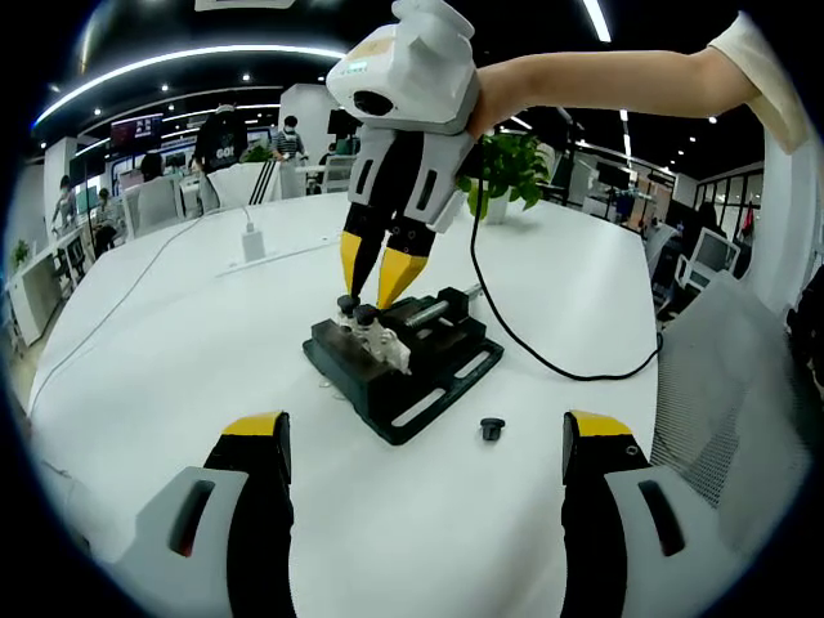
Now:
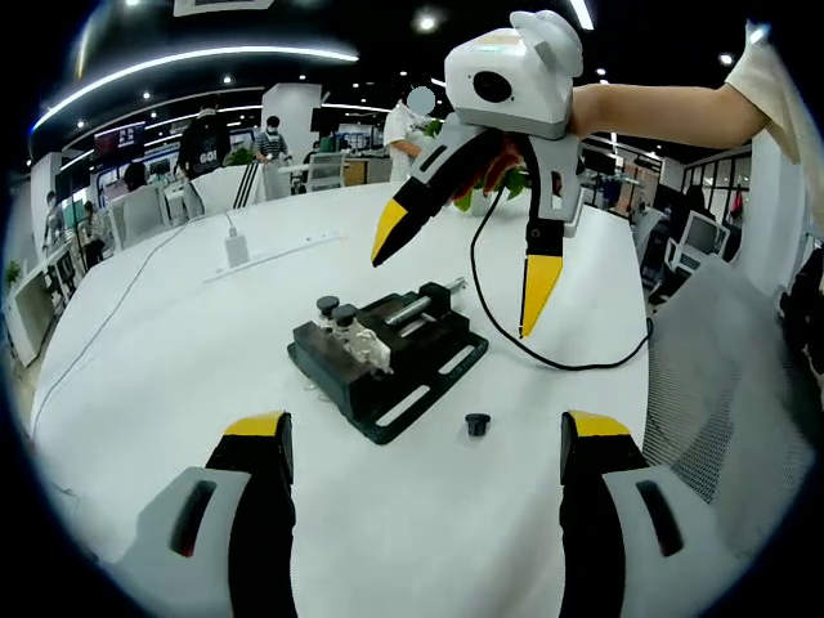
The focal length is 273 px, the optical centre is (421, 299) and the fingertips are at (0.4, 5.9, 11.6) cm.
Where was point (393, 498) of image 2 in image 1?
[405, 499]
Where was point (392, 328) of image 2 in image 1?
[411, 330]
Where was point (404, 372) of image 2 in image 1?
[421, 374]
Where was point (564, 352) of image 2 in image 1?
[575, 361]
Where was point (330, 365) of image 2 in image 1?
[348, 363]
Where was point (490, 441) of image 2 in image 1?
[503, 446]
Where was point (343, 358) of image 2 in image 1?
[361, 357]
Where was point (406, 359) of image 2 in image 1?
[422, 362]
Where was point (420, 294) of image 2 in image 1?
[438, 298]
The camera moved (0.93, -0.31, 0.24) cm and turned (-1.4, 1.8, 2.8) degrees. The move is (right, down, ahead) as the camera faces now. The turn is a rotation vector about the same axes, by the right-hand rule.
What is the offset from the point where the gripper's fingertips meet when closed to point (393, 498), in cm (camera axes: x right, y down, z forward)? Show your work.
Match in image 1: (405, 499)
Lens distortion: too large to triangulate
Depth ≈ 13.6 cm
Right of the camera ≈ -1.7 cm
Down from the camera ≈ 12.4 cm
From the fingertips = (right, down, depth) - fingertips = (-1.7, 12.4, 13.6) - (0.4, 5.9, 11.6) = (-2.1, 6.5, 2.0) cm
Between the fingers? no
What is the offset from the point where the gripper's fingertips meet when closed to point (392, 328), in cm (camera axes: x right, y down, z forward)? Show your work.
Match in image 1: (411, 330)
Lens distortion: small
Without the rotation = (411, 330) rotated by (1.4, -1.8, -2.8) degrees = (404, 324)
Parallax in x = 404 - 392 = 12 px
Pixels from centre = 404 - 421 = -17 px
Depth = (focal length · move right - pixels from centre · move ahead) / parallax = (273 · 0.93 - (-17) · 0.24) / 12 = (253.89 - (-4.08)) / 12 = 257.97 / 12 = 21.5 cm
Right of the camera = (x - centre x) · depth / focal length = (392 - 421) · 21.5 / 273 = -2.3 cm
Down from the camera = (y - centre y) · depth / focal length = (328 - 299) · 21.5 / 273 = 2.3 cm
From the fingertips = (right, down, depth) - fingertips = (-2.3, 2.3, 21.5) - (0.4, 5.9, 11.6) = (-2.7, -3.6, 9.9) cm
Between the fingers? no
